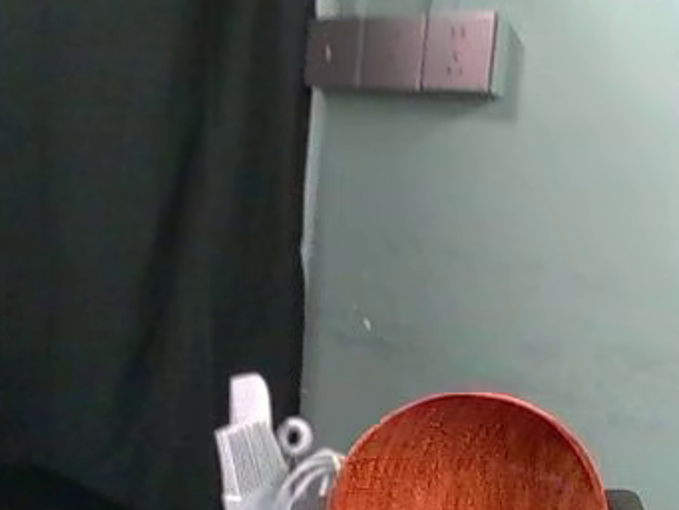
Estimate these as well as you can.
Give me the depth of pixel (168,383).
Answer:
0.990m
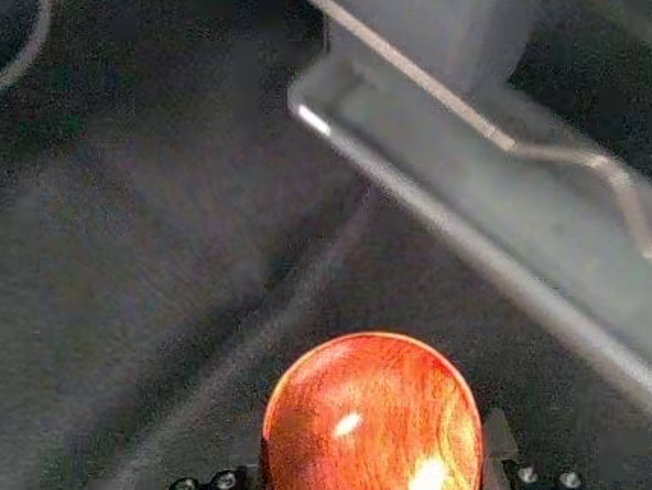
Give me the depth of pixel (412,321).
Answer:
0.232m
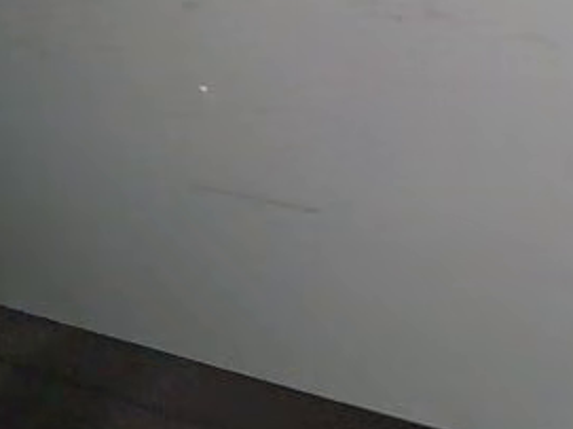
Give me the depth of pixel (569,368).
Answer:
0.678m
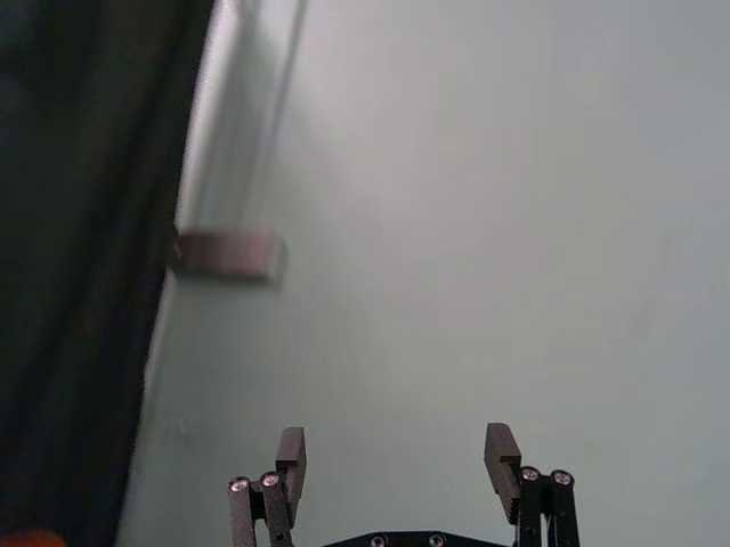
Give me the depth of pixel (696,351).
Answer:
0.550m
